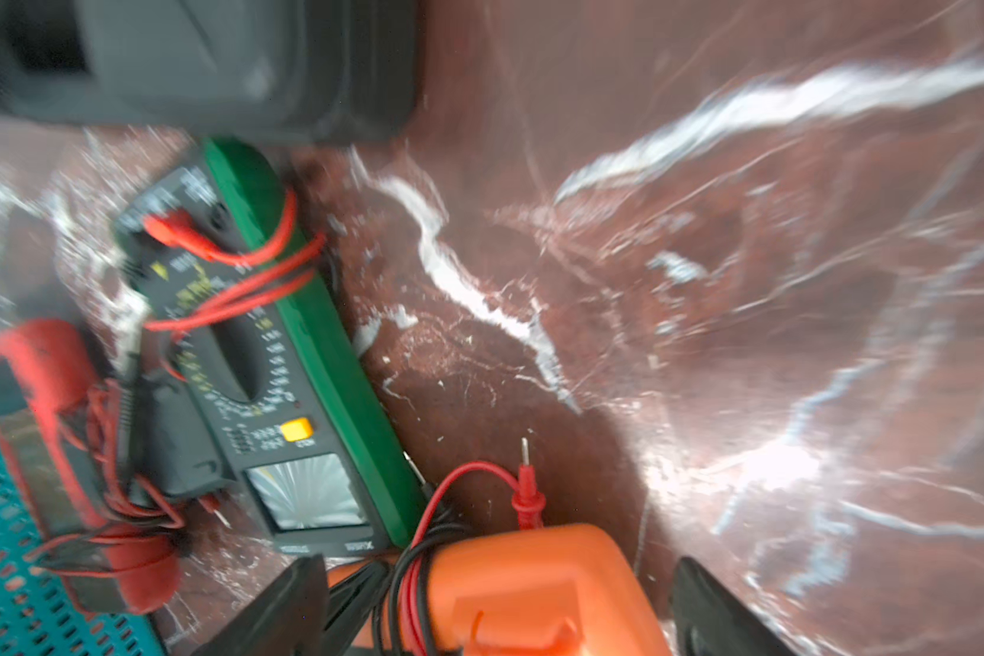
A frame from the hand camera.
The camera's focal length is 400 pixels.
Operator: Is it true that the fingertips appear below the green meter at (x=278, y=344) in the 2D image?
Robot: Yes.
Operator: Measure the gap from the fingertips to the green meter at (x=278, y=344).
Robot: It's 11.6 centimetres.
